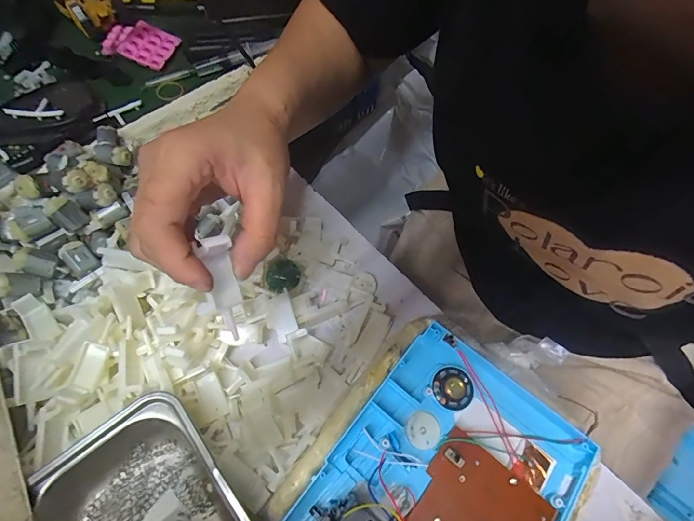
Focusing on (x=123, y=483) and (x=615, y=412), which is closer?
(x=123, y=483)

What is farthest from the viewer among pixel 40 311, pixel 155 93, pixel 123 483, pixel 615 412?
pixel 155 93

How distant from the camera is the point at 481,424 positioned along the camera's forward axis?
0.843ft

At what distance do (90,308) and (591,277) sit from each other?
1.109ft

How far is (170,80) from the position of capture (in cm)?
44.1

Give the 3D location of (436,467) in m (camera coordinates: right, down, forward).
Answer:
(0.056, 0.130, 0.234)

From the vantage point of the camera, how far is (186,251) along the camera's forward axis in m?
0.182

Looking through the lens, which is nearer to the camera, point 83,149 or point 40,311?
point 40,311

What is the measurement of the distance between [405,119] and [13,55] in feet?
1.872

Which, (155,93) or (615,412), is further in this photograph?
(155,93)

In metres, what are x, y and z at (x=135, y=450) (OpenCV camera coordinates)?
(-0.146, 0.131, 0.257)

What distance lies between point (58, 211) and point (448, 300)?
37.0 centimetres

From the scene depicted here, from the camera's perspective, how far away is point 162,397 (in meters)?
0.247

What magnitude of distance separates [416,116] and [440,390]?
0.551 m

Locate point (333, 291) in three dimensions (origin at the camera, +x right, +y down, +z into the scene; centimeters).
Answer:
(-1.2, 2.7, 32.6)

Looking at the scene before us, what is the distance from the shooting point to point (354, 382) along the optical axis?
290 mm

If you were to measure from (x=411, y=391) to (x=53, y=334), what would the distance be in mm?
269

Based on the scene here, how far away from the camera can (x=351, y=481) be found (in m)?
0.236

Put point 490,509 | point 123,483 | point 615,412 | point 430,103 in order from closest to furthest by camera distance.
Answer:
point 490,509 → point 123,483 → point 615,412 → point 430,103

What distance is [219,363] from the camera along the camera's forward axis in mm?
288

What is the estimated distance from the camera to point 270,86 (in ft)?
0.861

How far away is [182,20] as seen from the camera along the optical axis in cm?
48.7

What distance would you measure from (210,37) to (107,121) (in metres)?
0.156
